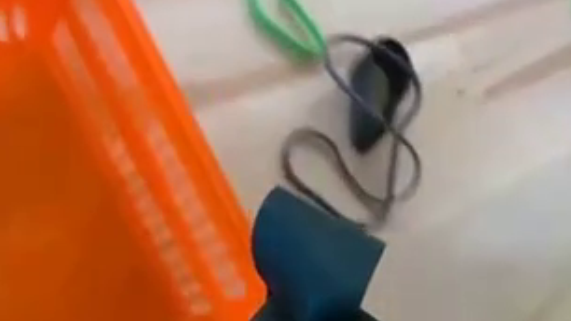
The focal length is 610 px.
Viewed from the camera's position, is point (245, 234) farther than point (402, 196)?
No

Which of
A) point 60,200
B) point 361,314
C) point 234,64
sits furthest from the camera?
point 234,64

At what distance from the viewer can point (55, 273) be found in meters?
0.201

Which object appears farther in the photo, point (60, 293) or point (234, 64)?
point (234, 64)

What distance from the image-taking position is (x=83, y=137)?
22.4 cm

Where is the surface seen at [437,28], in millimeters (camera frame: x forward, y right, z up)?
(343, 82, 71)

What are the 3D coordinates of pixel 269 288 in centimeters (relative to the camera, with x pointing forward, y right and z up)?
(9.8, -0.3, -2.1)

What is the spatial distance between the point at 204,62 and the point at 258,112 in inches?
1.25

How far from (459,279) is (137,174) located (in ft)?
0.528

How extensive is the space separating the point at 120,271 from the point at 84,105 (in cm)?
6.4

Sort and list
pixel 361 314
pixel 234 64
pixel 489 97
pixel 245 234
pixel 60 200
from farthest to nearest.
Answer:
pixel 489 97, pixel 234 64, pixel 60 200, pixel 245 234, pixel 361 314

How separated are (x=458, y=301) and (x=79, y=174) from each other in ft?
0.582

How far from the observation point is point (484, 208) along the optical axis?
30.9cm

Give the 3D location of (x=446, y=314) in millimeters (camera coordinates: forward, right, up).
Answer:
(274, 73, -70)

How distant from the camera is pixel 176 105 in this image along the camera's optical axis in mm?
186

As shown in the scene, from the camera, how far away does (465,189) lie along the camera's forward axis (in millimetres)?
308

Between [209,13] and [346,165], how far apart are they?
0.300ft

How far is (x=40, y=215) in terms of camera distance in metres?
0.207

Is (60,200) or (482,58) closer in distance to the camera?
(60,200)

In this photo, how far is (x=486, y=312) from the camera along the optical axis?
28.5cm

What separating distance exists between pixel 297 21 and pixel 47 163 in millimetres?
141

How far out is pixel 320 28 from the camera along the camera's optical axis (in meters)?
0.304

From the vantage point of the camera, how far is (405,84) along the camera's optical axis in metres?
0.291
